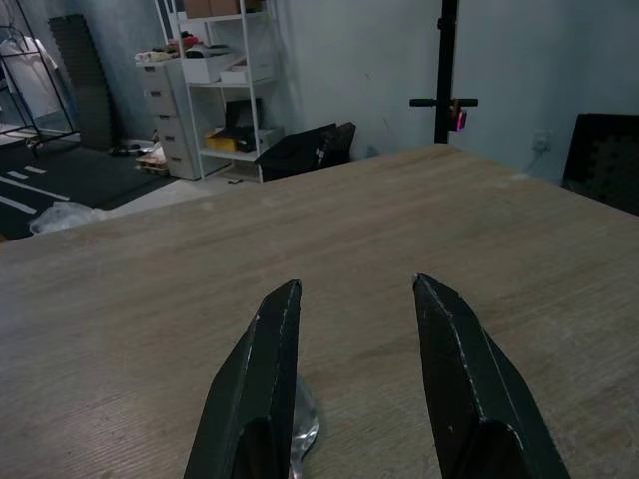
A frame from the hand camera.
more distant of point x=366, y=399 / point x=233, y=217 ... Point x=233, y=217
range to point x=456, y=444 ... 7.1 cm
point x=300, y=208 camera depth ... 53.1 cm
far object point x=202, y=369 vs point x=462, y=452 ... Point x=202, y=369
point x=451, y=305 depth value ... 8.8 cm
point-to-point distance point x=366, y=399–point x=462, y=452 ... 21.7 cm
